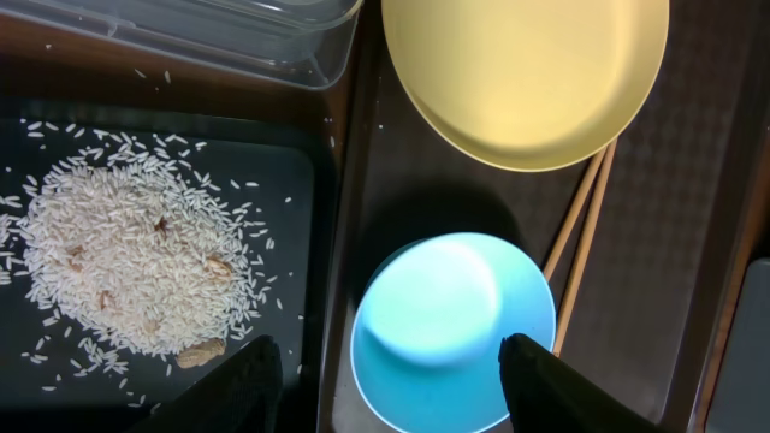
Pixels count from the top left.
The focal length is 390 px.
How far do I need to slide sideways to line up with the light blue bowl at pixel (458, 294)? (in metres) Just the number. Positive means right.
0.048
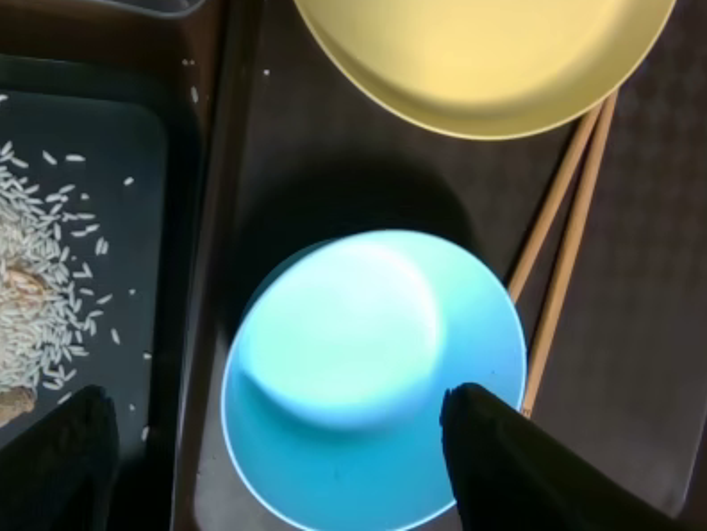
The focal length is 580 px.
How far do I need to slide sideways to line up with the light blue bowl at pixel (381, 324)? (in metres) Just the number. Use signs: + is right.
0.048
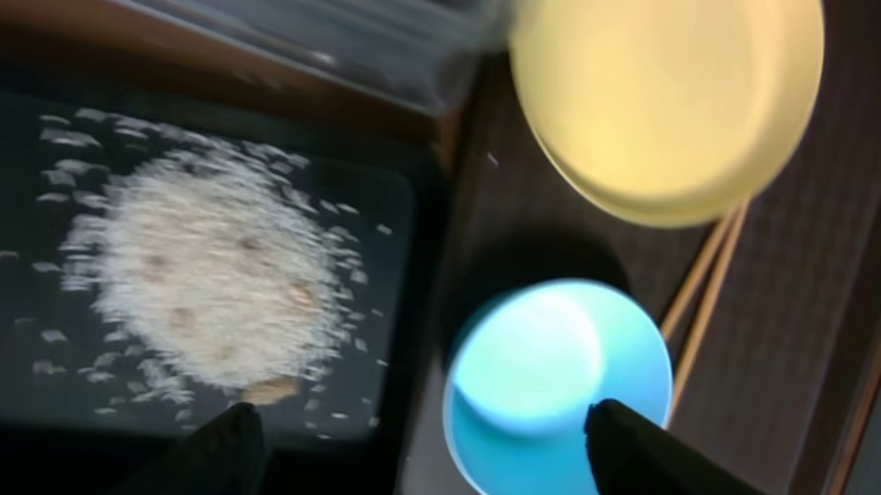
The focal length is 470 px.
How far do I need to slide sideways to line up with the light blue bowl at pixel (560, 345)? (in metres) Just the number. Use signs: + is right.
0.082
